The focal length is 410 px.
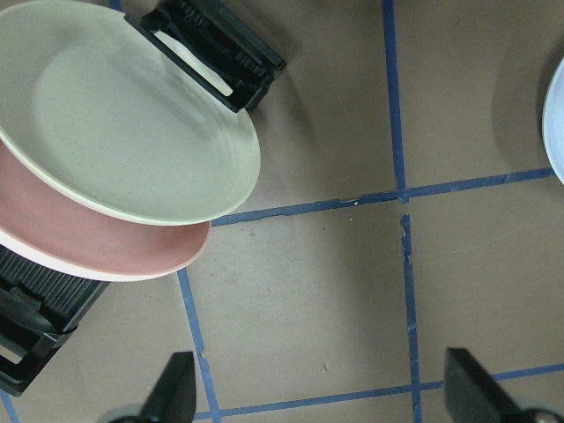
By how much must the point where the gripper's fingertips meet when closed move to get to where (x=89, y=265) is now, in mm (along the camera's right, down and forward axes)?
(-126, -27, 77)

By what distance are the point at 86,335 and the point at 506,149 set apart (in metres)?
0.49

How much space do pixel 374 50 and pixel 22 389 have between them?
1.532 ft

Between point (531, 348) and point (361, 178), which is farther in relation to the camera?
point (531, 348)

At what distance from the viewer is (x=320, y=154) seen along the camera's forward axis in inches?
15.88

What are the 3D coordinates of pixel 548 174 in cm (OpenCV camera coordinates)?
(26.7, -4.0, 41.2)

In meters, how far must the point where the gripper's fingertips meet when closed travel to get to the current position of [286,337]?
0.31

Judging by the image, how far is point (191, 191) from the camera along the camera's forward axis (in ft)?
0.99

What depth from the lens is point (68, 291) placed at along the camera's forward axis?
1.380 ft

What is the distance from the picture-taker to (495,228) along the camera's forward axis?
1.402ft

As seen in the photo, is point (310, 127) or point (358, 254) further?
point (358, 254)

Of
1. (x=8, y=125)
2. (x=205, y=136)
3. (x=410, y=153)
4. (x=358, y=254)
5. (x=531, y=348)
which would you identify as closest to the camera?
(x=8, y=125)

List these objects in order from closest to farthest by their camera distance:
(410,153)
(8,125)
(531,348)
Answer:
1. (8,125)
2. (410,153)
3. (531,348)

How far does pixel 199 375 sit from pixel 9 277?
0.746 ft

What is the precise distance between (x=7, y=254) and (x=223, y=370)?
258mm

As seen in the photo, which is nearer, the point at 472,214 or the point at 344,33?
the point at 344,33

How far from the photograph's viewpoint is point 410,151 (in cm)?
40.3

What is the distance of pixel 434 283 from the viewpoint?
0.44m

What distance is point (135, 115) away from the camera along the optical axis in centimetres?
31.4

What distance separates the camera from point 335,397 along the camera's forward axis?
19.05 inches

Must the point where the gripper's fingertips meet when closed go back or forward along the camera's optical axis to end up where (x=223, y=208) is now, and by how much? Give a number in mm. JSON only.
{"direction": "forward", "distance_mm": 126}

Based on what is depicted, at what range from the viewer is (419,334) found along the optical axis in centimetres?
46.2

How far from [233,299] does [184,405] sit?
31.8 cm

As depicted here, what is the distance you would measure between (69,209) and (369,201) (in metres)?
0.28

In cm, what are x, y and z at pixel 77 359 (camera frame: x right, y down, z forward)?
(-23.5, 16.7, 46.5)

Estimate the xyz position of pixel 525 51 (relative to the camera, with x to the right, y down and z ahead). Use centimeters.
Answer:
(22.4, -15.0, 37.9)

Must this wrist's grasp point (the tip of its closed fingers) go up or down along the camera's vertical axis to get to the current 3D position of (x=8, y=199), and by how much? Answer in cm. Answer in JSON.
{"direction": "up", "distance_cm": 6.5}
